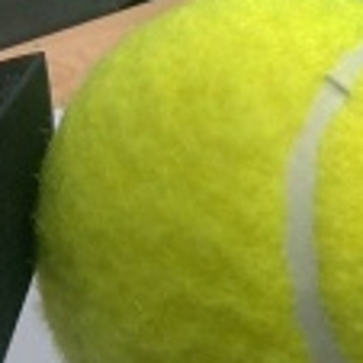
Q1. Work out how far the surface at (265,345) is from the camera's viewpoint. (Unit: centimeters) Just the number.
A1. 6.3

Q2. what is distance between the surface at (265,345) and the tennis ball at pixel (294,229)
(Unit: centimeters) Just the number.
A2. 1.2

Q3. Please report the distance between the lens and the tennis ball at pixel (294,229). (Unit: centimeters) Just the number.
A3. 6.0

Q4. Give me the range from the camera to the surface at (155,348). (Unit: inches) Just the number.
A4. 2.7

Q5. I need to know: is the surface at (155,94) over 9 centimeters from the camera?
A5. Nope.

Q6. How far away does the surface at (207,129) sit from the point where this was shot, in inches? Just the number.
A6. 2.5

